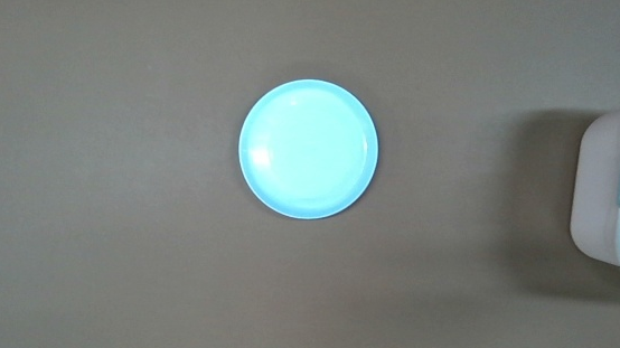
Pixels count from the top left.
What's the minimum gripper opening that fits around the blue plate, in mm? Roughly is fine. Number only. -> 185
Estimate the distance between the camera and the blue plate. (Unit: mm) Roughly is fine. Number only. -> 594
